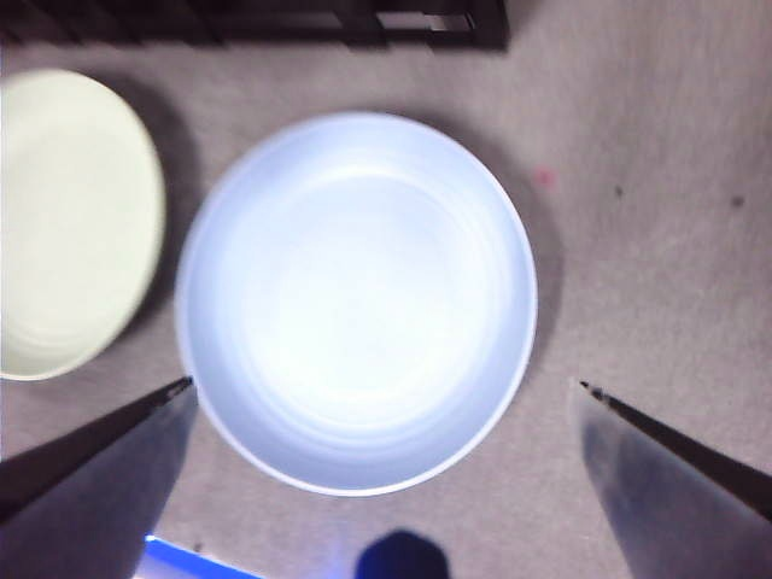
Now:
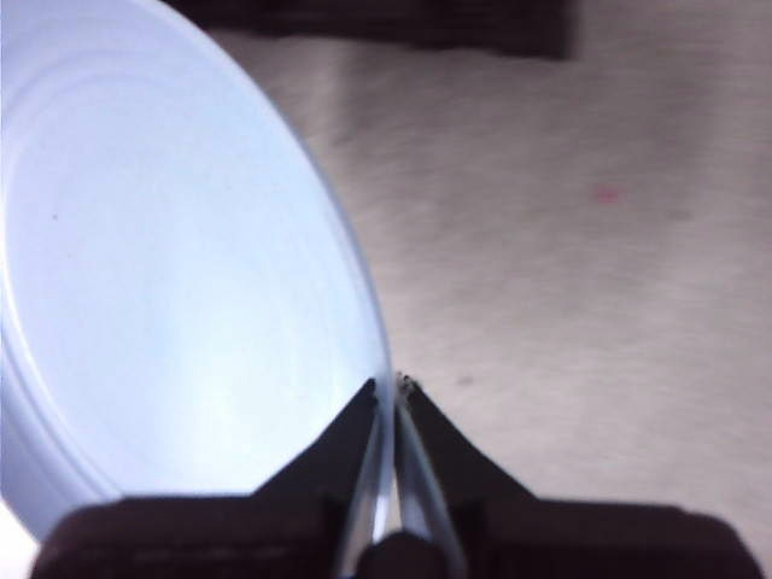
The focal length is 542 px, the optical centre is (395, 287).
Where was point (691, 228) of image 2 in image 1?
[628, 201]
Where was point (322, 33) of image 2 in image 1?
[250, 36]
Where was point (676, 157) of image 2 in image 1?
[606, 132]
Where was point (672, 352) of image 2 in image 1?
[623, 334]
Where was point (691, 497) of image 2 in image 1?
hidden
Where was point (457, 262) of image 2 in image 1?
hidden
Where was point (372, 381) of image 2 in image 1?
on the gripper
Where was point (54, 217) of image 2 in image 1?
out of view
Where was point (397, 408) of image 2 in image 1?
on the gripper
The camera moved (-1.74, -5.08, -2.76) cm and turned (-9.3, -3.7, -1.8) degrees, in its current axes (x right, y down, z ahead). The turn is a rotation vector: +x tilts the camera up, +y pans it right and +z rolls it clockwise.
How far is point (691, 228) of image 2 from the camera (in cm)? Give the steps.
Match in image 1: (628, 201)
Lens distortion: small
With the camera's turn undone = (628, 201) rotated by (9.3, 3.7, 1.8) degrees = (685, 112)
Shift in y = 112 - 228 = -116 px
Pixels from centre = 112 - 287 = -175 px
Depth = (focal length * move down - pixels from centre * move ahead) / shift = (542 * (-5.08) - (-175) * (-2.76)) / (-116) = (-2753.36 - 483) / (-116) = -3236.36 / (-116) = 27.9 cm
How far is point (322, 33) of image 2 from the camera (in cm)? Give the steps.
Match in image 1: (250, 36)
Lens distortion: small
With the camera's turn undone = (250, 36) rotated by (9.3, 3.7, 1.8) degrees = (285, -80)
Shift in y = -80 - 33 = -113 px
Pixels from centre = -80 - 287 = -367 px
Depth = (focal length * move down - pixels from centre * move ahead) / shift = (542 * (-5.08) - (-367) * (-2.76)) / (-113) = (-2753.36 - 1012.92) / (-113) = -3766.28 / (-113) = 33.3 cm
